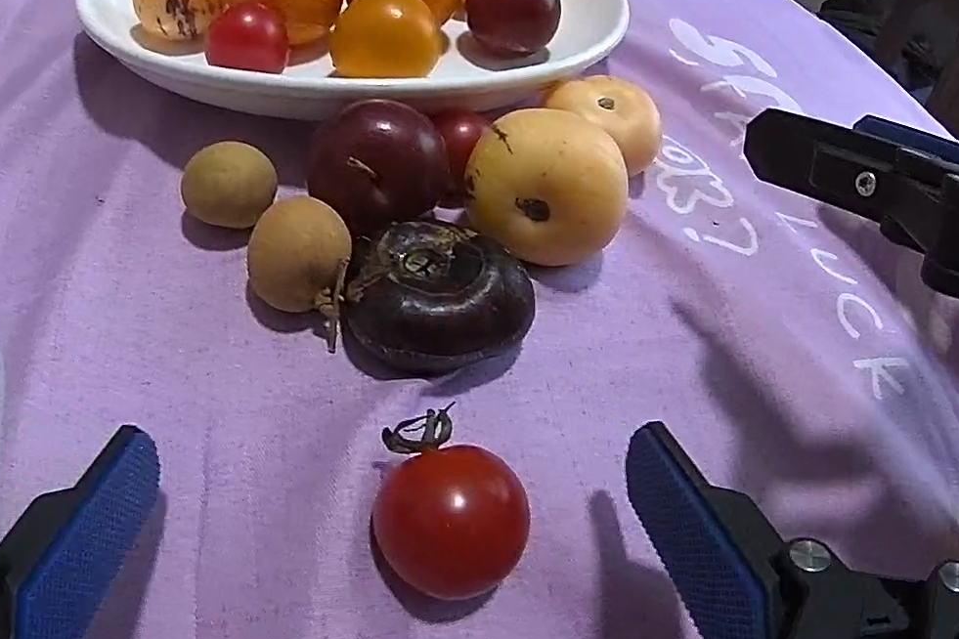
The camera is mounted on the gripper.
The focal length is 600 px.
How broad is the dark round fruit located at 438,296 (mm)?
47 millimetres.
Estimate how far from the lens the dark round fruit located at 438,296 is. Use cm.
13.9 centimetres.
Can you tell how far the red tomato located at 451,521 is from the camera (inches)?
4.0 inches.
